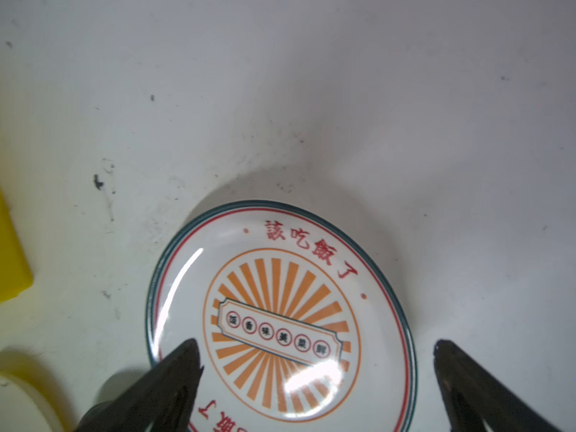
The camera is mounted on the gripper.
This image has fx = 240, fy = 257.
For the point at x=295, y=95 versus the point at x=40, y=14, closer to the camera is the point at x=295, y=95.
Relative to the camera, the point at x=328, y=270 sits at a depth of 5.9 in.
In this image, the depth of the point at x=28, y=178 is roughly 9.6 in.
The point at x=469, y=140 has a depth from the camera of 4.6 in.
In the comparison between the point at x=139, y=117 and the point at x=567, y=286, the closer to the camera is the point at x=567, y=286.
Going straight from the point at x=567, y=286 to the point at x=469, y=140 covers 3.3 in.
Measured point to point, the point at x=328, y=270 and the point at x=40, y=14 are 11.8 in apart.
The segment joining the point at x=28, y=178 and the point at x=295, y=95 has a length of 10.1 in.
